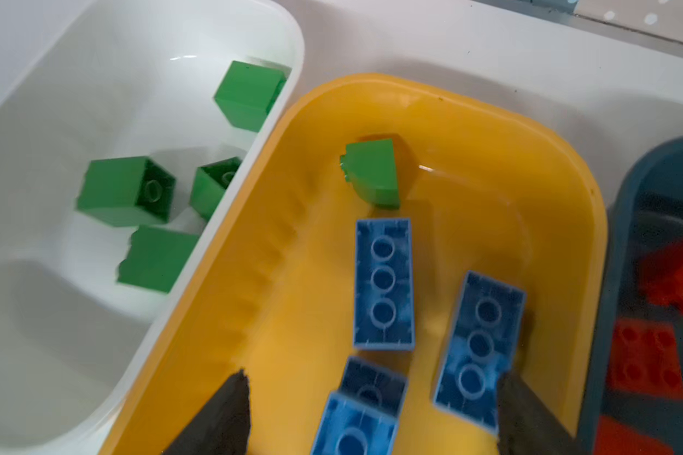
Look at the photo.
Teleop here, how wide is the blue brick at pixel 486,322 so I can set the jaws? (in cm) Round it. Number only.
3

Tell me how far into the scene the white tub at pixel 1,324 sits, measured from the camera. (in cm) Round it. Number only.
23

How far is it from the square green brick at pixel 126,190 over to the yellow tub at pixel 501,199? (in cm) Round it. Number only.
23

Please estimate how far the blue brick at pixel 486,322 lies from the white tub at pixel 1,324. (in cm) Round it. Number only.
29

